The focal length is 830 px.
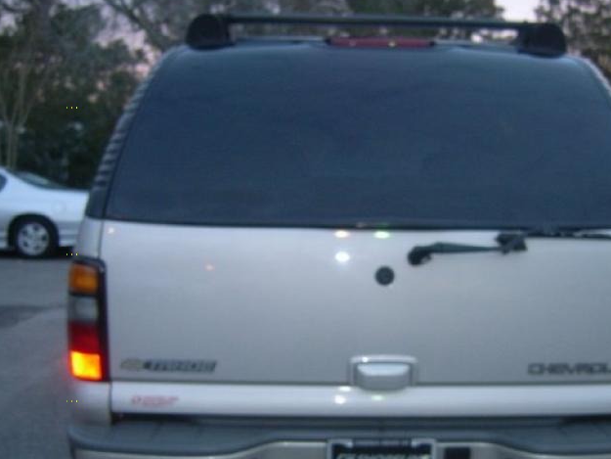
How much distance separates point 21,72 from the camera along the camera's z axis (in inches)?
920

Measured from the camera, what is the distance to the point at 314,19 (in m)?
3.35

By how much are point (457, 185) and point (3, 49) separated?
2419 cm

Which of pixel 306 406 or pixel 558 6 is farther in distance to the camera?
pixel 558 6

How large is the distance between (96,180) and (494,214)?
1342 millimetres

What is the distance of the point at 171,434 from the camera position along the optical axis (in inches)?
102

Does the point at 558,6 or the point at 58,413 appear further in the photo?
the point at 558,6

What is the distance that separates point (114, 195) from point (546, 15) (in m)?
46.2

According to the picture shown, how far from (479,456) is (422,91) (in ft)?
4.17

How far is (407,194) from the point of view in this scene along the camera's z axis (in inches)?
104

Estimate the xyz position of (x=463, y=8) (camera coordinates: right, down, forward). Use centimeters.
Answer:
(674, -935, 3531)

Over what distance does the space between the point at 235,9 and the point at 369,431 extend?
18.9 m

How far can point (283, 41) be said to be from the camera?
3.23 meters

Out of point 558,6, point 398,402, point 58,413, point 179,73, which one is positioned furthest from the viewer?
point 558,6

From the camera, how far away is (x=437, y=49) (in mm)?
3165

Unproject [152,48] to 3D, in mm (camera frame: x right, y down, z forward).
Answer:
(-3937, -4685, 22281)

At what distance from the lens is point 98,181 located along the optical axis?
2.81 m

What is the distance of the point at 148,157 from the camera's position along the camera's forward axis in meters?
2.79

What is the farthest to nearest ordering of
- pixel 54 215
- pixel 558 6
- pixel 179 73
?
pixel 558 6
pixel 54 215
pixel 179 73

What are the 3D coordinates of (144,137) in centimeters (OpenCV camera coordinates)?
(-53, -30, 284)

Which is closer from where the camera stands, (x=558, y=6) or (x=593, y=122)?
(x=593, y=122)

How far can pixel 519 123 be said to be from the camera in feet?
9.32

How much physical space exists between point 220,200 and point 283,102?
46 centimetres
